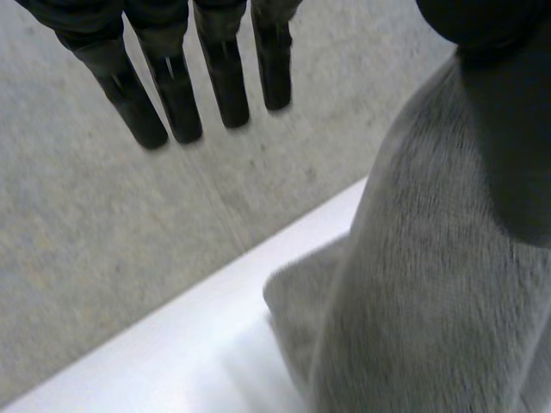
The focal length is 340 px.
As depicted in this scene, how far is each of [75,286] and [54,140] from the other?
0.238 metres

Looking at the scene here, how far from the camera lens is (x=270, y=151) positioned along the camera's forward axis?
2.276ft

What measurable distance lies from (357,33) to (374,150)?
27.3cm

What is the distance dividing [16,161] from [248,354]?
1.494 feet

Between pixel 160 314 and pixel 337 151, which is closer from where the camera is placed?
pixel 160 314

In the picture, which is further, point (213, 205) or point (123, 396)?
point (213, 205)

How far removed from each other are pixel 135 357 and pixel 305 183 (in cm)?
45.1

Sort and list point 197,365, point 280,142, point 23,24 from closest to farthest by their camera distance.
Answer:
point 197,365
point 23,24
point 280,142

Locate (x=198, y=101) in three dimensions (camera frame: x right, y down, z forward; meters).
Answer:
(-0.145, -0.202, 0.628)

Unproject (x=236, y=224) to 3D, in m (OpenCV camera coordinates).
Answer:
(-0.079, 0.029, 0.666)

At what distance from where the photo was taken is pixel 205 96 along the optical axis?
633 mm

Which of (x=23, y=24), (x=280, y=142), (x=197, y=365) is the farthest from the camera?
(x=280, y=142)

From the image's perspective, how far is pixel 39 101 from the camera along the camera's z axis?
20.60 inches

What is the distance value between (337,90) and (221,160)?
1.045ft

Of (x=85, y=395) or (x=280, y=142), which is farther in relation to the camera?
(x=280, y=142)

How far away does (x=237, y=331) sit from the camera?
1.409ft

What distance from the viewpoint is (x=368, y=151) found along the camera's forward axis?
0.801 m

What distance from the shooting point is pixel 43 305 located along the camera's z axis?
533 mm

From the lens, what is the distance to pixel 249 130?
2.206 ft

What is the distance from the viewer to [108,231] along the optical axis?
57.0 centimetres

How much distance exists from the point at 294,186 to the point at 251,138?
13.3cm

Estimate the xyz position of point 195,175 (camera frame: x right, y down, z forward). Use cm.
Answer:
(-15.2, -6.4, 63.0)

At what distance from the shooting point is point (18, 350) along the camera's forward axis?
0.521 m
